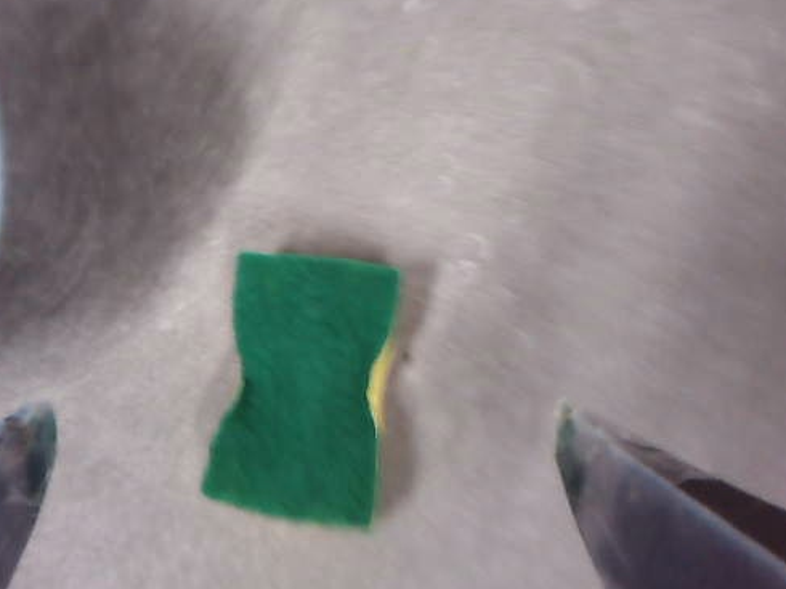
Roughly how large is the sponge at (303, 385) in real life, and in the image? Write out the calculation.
Physical size ≈ 9.7 cm
Edge pixels: (285, 516), (321, 256)
Apparent size = sqrt((321 - 285)^2 + (516 - 256)^2) = 262 px
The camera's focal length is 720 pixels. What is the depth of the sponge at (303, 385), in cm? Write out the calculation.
Distance from the camera = focal length * physical size / apparent size = 720 * 9.7 / 262 = 26.7 cm
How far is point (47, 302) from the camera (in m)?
0.330
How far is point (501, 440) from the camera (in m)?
0.286
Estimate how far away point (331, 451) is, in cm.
26.4
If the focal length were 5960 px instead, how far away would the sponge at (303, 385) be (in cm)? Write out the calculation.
Distance from the camera = focal length * physical size / apparent size = 5960 * 9.7 / 262 = 220.7 cm
